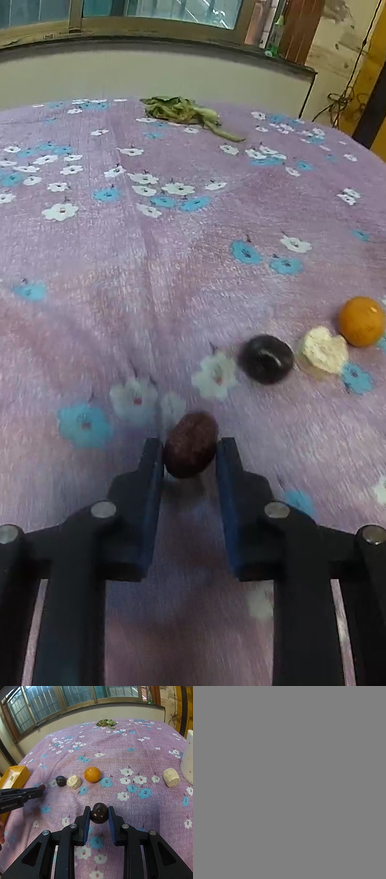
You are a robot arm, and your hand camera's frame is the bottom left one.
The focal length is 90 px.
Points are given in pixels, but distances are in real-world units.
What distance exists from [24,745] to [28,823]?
2.010 m

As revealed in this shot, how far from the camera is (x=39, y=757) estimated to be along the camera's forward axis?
346 mm

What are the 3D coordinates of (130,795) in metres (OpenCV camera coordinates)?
(0.058, 0.023, 0.149)

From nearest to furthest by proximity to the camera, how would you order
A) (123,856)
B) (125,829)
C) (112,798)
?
(125,829)
(123,856)
(112,798)

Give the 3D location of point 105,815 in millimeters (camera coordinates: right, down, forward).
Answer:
(11, 40, 106)

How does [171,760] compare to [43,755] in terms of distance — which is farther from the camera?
[43,755]

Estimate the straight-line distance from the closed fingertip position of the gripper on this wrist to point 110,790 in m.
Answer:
0.050

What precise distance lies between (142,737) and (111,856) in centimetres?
34.6

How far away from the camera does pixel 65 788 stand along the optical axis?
7.53 inches

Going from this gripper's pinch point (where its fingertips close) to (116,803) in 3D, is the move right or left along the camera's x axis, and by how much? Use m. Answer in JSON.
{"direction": "right", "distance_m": 0.030}

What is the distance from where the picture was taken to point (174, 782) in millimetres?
124

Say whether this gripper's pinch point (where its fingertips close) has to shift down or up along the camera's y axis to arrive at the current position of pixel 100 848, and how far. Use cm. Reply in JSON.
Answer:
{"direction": "down", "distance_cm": 5.5}

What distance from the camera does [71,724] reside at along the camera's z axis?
1070mm

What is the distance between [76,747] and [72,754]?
50 mm

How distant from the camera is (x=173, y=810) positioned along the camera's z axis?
10.8 centimetres

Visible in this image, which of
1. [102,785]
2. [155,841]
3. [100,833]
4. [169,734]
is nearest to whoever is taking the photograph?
[155,841]

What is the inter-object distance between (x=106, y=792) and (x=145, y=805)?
7.3 cm

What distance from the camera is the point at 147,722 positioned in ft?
1.250

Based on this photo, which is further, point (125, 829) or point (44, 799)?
point (44, 799)

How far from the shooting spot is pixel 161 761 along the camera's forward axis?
181mm

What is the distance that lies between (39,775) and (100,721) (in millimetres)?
441

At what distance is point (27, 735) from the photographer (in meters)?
1.179

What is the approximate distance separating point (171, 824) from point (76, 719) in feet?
4.433

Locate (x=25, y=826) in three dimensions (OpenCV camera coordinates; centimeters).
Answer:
(-16.9, 10.3, 14.7)

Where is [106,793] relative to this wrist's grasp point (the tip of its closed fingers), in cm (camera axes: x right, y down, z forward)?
(1.4, -2.0, 3.4)

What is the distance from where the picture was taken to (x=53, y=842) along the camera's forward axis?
60 mm

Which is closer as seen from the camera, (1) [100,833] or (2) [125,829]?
(2) [125,829]
